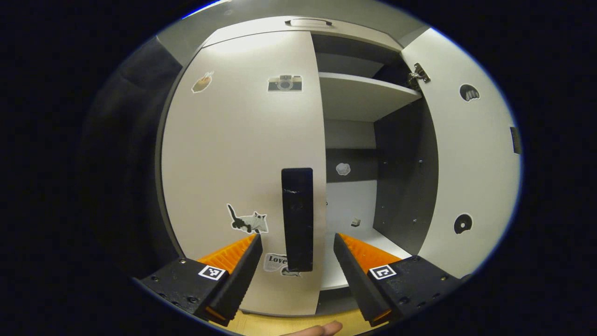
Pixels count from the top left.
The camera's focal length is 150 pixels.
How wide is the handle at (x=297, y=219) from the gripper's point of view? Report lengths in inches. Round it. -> 1 in
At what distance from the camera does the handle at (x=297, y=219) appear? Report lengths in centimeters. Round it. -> 13 cm
